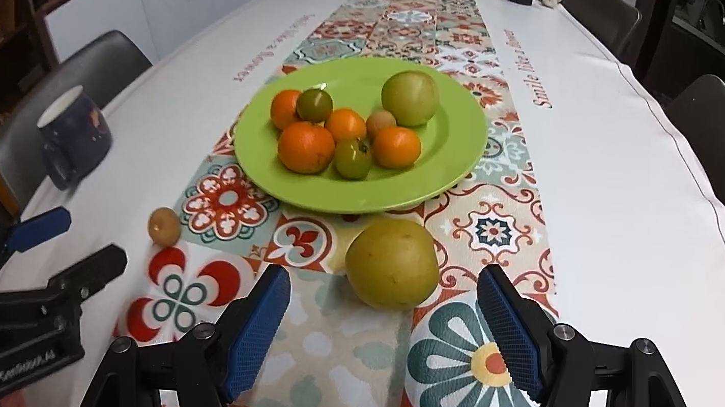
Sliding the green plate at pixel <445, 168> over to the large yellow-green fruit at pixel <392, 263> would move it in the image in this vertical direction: down.
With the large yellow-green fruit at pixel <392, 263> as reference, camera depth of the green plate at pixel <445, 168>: farther.
